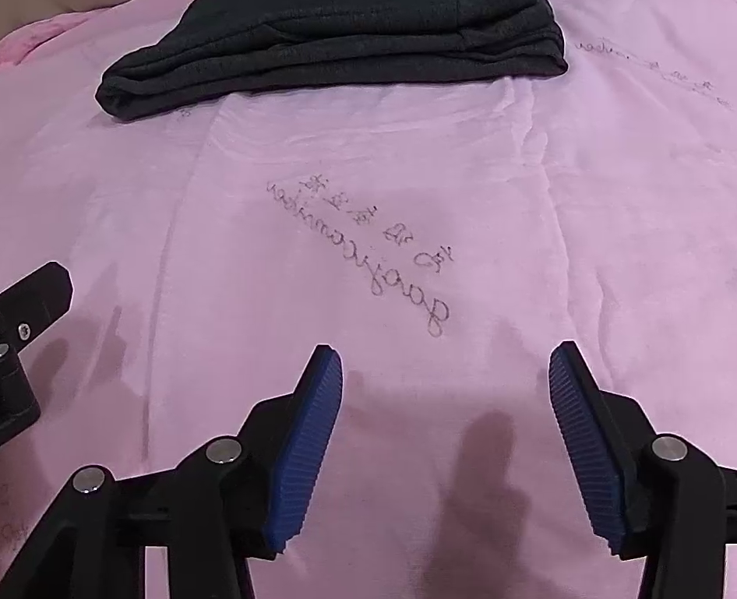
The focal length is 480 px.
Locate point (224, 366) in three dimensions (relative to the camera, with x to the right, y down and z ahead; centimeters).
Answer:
(-5.0, 2.4, 16.1)

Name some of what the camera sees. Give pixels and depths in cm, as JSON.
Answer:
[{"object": "pants", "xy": [335, 33], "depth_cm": 25.8}]

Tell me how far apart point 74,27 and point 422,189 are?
582mm

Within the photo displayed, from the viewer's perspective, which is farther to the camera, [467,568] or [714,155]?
[714,155]

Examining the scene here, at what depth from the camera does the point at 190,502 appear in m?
0.070

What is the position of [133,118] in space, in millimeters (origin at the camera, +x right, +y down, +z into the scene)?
(-164, -116, 286)

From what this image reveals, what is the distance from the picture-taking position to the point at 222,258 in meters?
0.192

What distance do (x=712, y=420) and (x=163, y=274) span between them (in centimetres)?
20.9

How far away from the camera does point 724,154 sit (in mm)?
183

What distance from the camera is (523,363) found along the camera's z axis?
0.474 feet

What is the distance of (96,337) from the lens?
0.576 feet

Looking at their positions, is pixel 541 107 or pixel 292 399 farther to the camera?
pixel 541 107

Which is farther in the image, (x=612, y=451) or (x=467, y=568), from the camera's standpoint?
(x=467, y=568)

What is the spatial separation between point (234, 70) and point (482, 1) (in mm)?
157

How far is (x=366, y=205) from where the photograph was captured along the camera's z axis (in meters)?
0.198

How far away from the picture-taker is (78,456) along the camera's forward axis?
14.4 centimetres

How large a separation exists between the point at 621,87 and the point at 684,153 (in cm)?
6.2

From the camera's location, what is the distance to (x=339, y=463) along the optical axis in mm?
135
